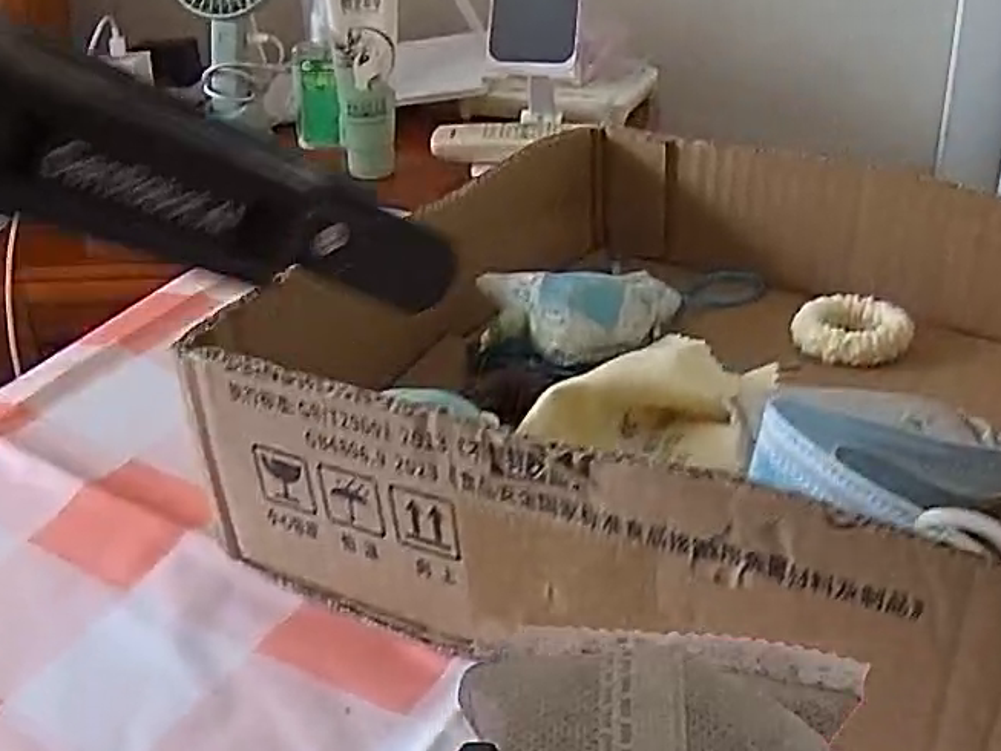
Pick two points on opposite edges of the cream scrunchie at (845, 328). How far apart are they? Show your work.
True span ≈ 4.7 cm
Edges: (791, 331), (912, 331)
Span in the image = 912 - 791 = 121 px
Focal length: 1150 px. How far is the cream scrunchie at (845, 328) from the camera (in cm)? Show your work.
Depth = focal length · true span / span in the image = 1150 · 4.7 / 121 = 44.7 cm
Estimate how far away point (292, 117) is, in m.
0.879
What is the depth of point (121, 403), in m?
0.426
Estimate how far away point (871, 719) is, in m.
0.265
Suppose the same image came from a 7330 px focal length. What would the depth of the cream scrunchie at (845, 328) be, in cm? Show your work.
Depth = focal length · true span / span in the image = 7330 · 4.7 / 121 = 284.7 cm
